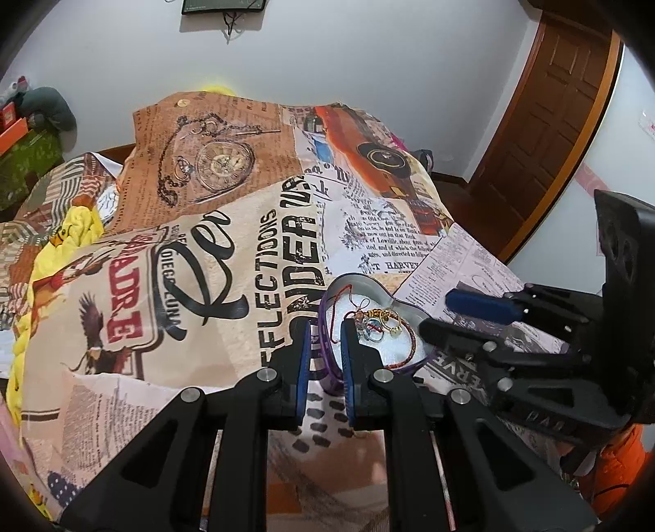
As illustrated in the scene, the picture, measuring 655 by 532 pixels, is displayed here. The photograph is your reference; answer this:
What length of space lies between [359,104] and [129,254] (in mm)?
1522

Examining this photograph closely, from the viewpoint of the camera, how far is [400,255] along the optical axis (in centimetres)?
29.9

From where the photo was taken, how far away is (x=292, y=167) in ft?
1.447

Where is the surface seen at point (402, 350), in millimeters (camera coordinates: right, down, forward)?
(58, 68, 183)

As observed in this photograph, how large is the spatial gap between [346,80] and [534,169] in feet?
4.860

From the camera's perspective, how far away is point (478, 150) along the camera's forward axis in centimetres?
178.9

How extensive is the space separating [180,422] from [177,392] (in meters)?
0.129

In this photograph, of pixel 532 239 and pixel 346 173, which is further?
pixel 532 239

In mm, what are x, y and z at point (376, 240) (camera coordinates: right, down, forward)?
(60, -29, 307)

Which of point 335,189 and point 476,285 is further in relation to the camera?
point 335,189

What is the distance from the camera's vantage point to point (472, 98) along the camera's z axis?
1.372 metres

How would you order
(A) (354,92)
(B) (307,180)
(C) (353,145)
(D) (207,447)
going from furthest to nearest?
(A) (354,92) → (C) (353,145) → (B) (307,180) → (D) (207,447)

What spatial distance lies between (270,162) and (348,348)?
44.7 centimetres

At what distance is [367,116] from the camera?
713 millimetres

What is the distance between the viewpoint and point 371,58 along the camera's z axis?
1069 millimetres

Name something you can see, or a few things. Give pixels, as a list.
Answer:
- wooden door (553,107)

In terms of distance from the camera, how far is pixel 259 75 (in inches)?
39.71

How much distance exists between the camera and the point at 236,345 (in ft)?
0.626
